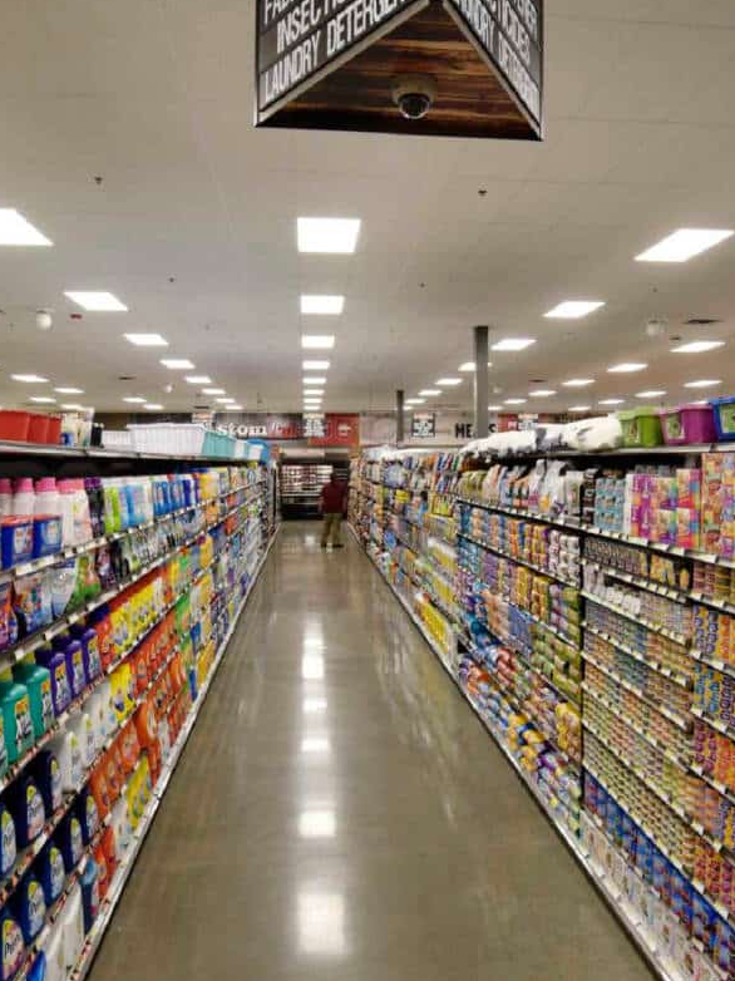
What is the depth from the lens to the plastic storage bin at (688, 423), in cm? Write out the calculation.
Opposite edges: (662, 425), (715, 425)
Actual size parallel to the image plane ≈ 20.7 cm
Size in pixels = 715 − 662 = 53 px
Focal length ≈ 780 px
Distance from the camera = focal length × actual size / size in pixels = 780 × 20.7 / 53 = 304.6 cm
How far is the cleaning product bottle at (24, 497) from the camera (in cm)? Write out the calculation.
Opposite edges: (25, 477), (22, 517)
Actual size parallel to the image plane ≈ 14.5 cm
Size in pixels = √((25 − 22)² + (517 − 477)²) = 40 px
Distance from the camera = focal length × actual size / size in pixels = 780 × 14.5 / 40 = 282.8 cm
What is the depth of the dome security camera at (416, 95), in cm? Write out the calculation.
Opposite edges: (415, 75), (414, 121)
Actual size parallel to the image plane ≈ 12.4 cm
Size in pixels = √((415 − 414)² + (121 − 75)²) = 46 px
Distance from the camera = focal length × actual size / size in pixels = 780 × 12.4 / 46 = 210.3 cm
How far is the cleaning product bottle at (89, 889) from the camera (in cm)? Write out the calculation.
Opposite edges: (87, 859), (91, 929)
Actual size parallel to the image plane ≈ 28.5 cm
Size in pixels = √((91 − 87)² + (929 − 859)²) = 70 px
Distance from the camera = focal length × actual size / size in pixels = 780 × 28.5 / 70 = 317.6 cm
